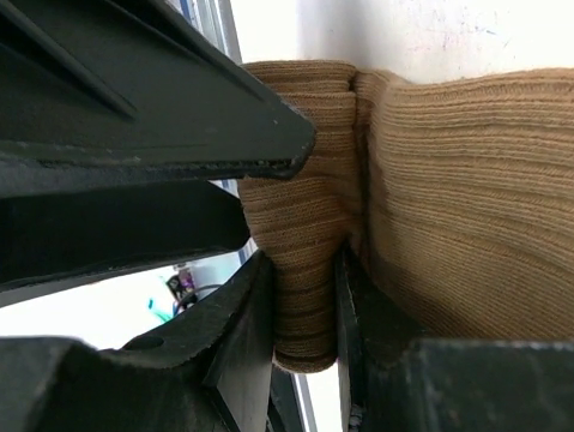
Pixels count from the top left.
How far are the point at column 161, row 168 and the point at column 423, row 207 from each other? Answer in centimetres. A rough figure will do. Say it as you would aloud.
Five centimetres.
How far are the point at column 358, row 118 and the point at column 459, row 25 from each other? Answer in centimetres. A rough figure will do. Say it as you would aloud.
Four centimetres.
How far are the point at column 369, row 57 and the point at column 428, row 24 from each other? Answer in centimetres. A rough figure will do. Say it as you would aloud.
Three centimetres.
